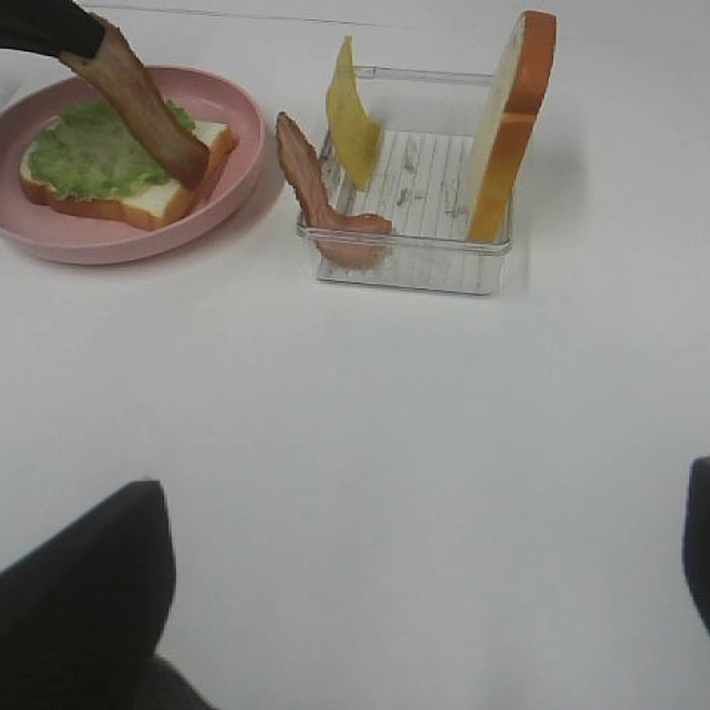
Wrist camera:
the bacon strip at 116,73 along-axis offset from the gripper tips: 14.9 in
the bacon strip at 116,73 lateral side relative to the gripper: left
